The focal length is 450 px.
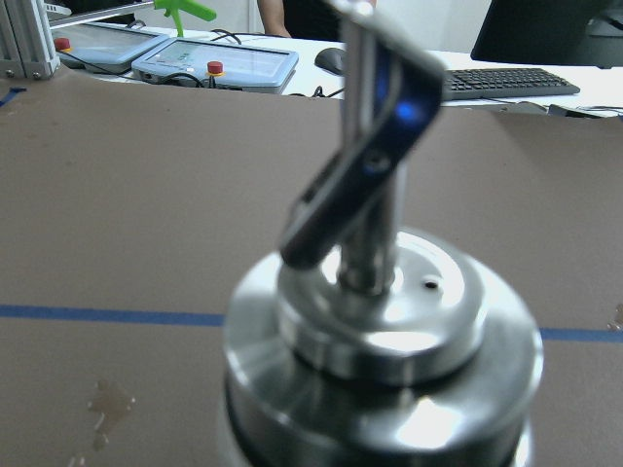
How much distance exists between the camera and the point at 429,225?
15.74 inches

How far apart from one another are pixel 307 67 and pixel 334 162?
0.970 meters

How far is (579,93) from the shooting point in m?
1.035

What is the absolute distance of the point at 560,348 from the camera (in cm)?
29.8

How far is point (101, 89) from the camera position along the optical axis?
22.51 inches

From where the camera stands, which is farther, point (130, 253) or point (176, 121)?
point (176, 121)

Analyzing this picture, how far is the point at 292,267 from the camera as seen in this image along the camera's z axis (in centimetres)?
13.2

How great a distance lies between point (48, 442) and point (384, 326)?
0.195 m

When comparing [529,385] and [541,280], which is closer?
[529,385]

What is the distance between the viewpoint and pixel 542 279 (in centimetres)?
35.3

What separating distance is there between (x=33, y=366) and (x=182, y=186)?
202 millimetres

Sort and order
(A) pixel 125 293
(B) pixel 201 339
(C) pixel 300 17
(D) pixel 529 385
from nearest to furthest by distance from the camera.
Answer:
(D) pixel 529 385 → (B) pixel 201 339 → (A) pixel 125 293 → (C) pixel 300 17

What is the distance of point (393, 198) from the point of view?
12.2cm

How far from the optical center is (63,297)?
0.295 meters

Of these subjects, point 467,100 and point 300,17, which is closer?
point 467,100

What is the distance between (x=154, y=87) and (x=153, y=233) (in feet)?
1.038

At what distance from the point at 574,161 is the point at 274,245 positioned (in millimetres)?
392

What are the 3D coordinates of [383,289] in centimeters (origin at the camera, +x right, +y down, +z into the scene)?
(2.1, 1.7, 13.4)

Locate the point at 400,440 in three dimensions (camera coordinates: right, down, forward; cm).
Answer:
(2.2, 5.2, 11.3)

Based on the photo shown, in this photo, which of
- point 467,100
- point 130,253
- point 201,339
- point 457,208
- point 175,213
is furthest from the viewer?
point 467,100

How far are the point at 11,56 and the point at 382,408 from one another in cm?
63.1

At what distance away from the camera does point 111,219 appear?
1.199ft

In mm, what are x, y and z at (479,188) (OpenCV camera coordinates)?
(170, -45, 459)
